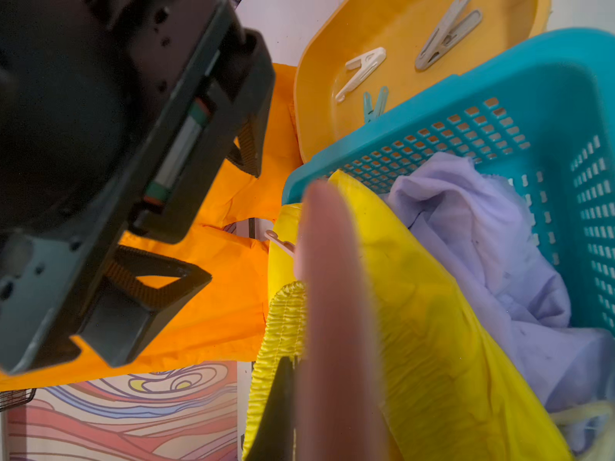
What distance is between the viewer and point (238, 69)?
7.5 centimetres

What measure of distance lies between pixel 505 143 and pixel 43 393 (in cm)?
81.2

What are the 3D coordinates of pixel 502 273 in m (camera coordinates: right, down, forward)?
(0.119, 0.025, 0.167)

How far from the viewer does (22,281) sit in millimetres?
56

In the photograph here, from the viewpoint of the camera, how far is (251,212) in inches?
16.54

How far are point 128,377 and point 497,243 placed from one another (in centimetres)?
72.7

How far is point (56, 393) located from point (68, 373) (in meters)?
0.259

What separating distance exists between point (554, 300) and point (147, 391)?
2.452 ft

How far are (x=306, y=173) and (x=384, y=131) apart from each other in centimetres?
10.0

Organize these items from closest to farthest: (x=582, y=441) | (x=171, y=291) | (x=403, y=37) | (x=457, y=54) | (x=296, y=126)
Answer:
(x=171, y=291), (x=582, y=441), (x=457, y=54), (x=403, y=37), (x=296, y=126)

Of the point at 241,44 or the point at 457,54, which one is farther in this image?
the point at 457,54

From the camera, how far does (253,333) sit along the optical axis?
508 millimetres

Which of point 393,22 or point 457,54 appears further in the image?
point 393,22

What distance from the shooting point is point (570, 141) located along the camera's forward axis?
16.7 cm

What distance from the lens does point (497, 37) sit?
0.227m

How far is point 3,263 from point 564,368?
24.2 cm

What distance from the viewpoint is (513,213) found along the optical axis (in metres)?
0.162

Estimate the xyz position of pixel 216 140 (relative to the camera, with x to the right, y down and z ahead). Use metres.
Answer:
(-0.027, -0.025, 0.075)

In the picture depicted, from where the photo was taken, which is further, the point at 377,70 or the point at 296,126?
the point at 296,126

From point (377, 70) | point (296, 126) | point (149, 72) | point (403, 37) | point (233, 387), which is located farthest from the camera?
point (233, 387)

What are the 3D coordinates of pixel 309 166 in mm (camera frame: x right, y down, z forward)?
(2, -64, 276)

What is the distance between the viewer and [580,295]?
0.188 m

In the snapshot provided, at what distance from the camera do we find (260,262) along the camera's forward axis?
49.1 centimetres
